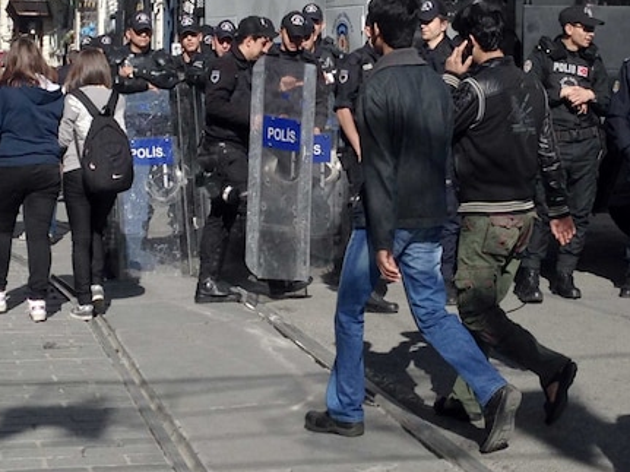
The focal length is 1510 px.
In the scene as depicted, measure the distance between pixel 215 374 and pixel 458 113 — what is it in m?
2.26

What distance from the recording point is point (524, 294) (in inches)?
405

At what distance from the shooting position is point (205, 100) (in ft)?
35.0

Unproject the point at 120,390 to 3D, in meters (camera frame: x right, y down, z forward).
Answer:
(-1.00, 0.79, 7.78)

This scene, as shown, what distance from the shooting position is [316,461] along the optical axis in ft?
20.9

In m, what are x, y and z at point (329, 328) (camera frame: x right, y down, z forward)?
(0.09, 0.58, 9.48)

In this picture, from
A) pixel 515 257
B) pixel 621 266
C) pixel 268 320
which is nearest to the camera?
pixel 515 257

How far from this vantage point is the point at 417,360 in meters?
8.46

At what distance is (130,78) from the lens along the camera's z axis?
1145 centimetres

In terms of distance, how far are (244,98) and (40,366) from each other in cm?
281

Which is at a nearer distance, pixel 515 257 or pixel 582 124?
pixel 515 257

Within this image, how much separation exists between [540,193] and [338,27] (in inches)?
267

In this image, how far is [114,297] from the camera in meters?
10.8

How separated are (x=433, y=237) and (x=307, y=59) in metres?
4.42

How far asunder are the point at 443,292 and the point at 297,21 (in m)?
4.13

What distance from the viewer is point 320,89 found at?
35.3ft

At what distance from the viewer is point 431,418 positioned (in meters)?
7.11

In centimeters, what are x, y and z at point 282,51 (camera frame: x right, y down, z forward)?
(-22, -128, 1046)

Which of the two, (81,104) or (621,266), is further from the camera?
(621,266)

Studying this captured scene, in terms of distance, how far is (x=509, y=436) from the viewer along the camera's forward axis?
6372 mm

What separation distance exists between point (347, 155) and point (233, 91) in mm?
953

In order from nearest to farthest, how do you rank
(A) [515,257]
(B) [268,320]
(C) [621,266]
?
(A) [515,257] < (B) [268,320] < (C) [621,266]

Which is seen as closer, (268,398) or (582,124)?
(268,398)
